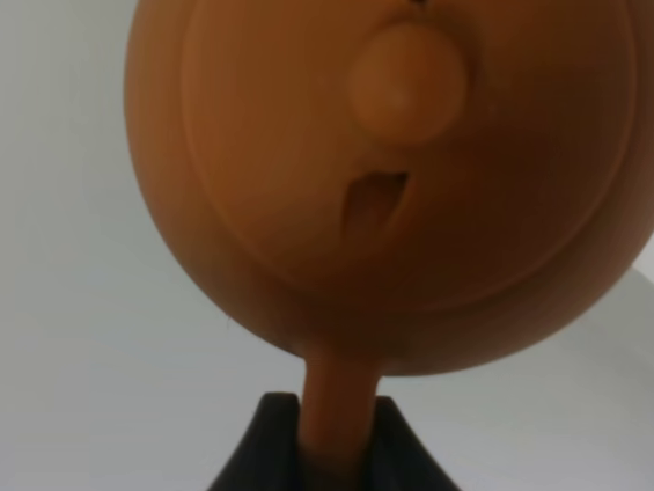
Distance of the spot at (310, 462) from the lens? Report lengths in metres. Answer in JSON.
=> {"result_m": 0.096}
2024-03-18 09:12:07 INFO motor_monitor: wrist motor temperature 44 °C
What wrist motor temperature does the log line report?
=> The log reports a wrist motor temperature of 44 °C.
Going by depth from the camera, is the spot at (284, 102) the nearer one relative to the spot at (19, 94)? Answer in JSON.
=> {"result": true}
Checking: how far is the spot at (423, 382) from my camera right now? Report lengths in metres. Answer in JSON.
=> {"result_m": 0.368}
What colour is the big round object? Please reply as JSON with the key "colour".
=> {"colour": "orange-brown"}
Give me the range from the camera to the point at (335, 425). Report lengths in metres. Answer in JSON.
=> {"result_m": 0.095}
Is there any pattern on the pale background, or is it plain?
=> It looks plain, with no clear pattern.
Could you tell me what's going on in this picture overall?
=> A round object with a raised knob near its middle and a narrow stem fills much of the view, seen very close up. The stem sits between dark gripper fingers at the bottom. Behind it is a plain, pale grey background.
